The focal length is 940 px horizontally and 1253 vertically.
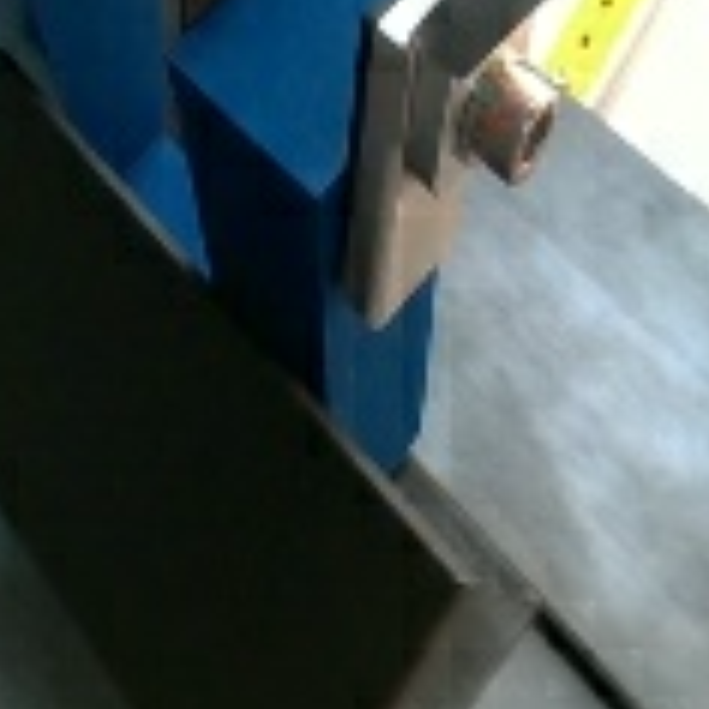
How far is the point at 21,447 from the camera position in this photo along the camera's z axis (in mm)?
163

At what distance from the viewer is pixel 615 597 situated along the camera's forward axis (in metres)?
0.36

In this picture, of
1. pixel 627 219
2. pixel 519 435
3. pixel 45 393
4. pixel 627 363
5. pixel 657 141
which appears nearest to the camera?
pixel 45 393

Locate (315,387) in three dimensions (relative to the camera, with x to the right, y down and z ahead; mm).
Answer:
(-6, 4, 148)

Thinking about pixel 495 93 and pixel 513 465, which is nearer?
pixel 495 93

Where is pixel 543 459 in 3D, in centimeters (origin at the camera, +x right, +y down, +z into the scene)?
(7.4, 3.2, 38.7)

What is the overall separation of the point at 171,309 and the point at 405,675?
0.06 metres

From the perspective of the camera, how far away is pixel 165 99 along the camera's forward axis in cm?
20.4

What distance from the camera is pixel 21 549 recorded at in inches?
6.29

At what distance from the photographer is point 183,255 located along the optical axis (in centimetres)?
15.6

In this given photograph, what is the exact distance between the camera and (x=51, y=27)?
0.558ft

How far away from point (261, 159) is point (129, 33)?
75mm

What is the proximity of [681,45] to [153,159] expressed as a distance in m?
0.50

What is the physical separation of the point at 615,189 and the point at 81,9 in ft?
1.13

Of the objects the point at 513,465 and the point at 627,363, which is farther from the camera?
the point at 627,363

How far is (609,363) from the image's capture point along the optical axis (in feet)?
1.36

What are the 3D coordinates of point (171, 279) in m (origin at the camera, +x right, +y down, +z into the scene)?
(-0.030, -0.009, 0.153)

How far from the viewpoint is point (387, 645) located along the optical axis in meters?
0.14

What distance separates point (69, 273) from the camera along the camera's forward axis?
6.36 inches

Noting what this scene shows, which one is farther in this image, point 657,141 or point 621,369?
point 657,141

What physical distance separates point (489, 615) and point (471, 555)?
0.01 meters

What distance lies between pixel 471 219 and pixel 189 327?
310 millimetres

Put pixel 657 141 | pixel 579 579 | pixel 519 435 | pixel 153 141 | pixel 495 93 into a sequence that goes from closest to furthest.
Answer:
1. pixel 495 93
2. pixel 153 141
3. pixel 579 579
4. pixel 519 435
5. pixel 657 141
